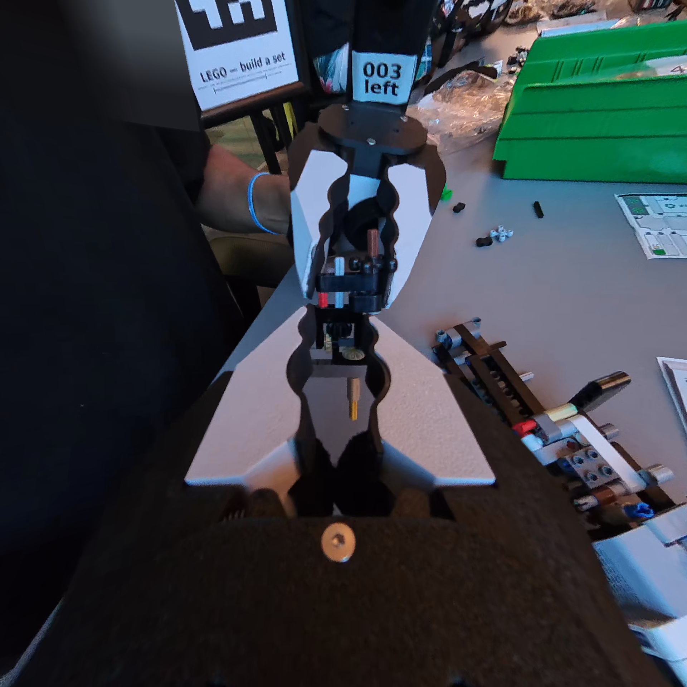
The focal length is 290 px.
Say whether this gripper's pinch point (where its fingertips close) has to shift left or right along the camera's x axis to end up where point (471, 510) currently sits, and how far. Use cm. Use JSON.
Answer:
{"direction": "right", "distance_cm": 2.6}

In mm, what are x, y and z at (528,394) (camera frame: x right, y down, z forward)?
(122, 34, 191)

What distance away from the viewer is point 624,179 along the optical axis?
0.345m

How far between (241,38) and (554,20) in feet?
3.361

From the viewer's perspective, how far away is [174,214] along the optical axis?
0.260 m

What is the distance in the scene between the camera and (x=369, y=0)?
0.147 m

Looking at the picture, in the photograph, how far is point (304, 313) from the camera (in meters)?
0.124

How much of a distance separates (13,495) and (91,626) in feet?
0.685

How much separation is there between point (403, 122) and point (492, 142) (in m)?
0.380

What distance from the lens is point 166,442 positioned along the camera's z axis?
0.071 m

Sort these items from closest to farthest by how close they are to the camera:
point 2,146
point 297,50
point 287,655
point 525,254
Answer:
point 287,655
point 2,146
point 525,254
point 297,50

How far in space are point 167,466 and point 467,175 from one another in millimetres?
495

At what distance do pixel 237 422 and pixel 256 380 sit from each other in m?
0.017

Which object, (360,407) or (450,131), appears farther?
(450,131)

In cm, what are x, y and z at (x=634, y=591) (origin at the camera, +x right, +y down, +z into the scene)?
(10.8, 9.2, 10.7)

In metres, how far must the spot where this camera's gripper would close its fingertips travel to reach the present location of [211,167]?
0.330

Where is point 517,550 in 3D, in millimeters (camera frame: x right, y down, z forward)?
(31, 37, 52)

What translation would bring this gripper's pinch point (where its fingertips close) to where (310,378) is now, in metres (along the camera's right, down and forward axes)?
(-0.028, 0.046, 0.101)

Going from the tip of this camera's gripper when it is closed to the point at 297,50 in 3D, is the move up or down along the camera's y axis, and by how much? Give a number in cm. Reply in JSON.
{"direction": "up", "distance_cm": 50.7}

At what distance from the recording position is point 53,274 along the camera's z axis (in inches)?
7.05

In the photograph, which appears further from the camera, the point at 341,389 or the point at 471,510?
the point at 341,389

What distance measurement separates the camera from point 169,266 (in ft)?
0.829

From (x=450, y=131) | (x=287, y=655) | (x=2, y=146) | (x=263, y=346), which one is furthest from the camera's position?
(x=450, y=131)

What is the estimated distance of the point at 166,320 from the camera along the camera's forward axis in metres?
0.252

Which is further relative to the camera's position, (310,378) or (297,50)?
(297,50)

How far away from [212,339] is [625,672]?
32.1 cm

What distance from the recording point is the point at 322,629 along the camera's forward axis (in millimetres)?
41
